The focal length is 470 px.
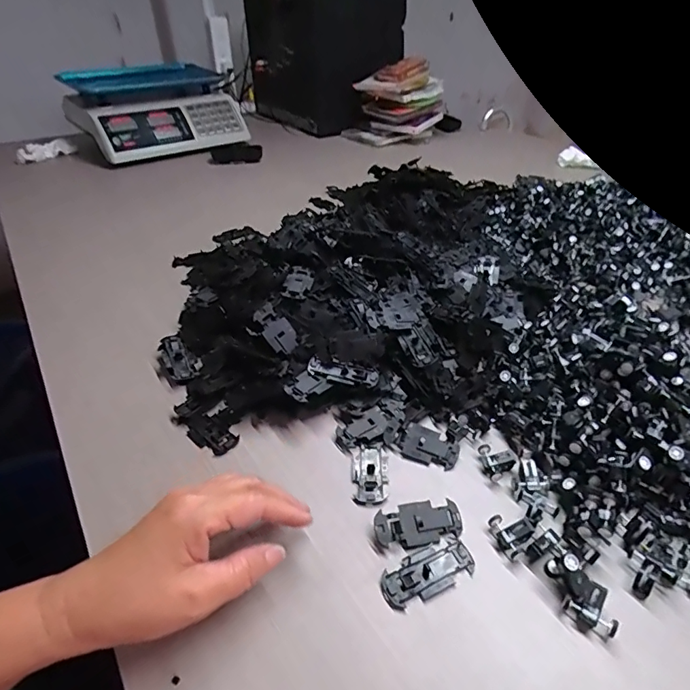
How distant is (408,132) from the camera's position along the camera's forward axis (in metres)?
1.173

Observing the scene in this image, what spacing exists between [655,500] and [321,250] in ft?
1.384

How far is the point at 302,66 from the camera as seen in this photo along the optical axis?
3.827 feet

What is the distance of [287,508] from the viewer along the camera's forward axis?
0.306m

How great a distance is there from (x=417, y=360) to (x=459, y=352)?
5.8cm

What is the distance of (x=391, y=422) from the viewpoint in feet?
1.374

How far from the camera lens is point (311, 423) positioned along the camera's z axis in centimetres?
43.7

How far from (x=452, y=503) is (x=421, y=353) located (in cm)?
15.8

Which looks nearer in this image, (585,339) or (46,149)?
(585,339)

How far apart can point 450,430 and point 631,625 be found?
7.17 inches

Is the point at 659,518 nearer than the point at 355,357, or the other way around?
the point at 659,518

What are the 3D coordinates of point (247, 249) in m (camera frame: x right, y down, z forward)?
(-0.144, -0.141, 0.695)

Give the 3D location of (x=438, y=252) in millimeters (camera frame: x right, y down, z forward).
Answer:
(120, -118, 593)

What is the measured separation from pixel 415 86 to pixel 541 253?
0.658 meters

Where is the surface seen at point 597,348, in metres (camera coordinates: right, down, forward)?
(0.237, 0.004, 0.428)

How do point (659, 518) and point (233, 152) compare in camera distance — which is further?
point (233, 152)

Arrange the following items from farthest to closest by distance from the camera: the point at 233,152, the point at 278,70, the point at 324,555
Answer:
the point at 278,70 > the point at 233,152 > the point at 324,555

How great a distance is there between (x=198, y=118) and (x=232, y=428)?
912mm

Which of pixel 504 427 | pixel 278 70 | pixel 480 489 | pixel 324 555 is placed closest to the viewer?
pixel 324 555

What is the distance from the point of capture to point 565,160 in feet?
3.355

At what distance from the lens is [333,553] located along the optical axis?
1.083 feet

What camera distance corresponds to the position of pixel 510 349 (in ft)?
1.496

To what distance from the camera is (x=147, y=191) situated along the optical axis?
0.821 m
